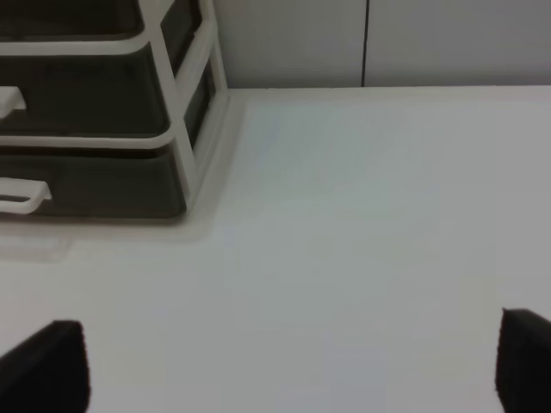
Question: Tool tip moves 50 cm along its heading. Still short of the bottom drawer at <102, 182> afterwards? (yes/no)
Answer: no

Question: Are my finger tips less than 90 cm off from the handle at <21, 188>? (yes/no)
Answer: yes

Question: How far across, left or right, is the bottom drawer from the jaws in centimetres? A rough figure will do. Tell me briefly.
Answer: Roughly 16 cm to the left for the bottom drawer.

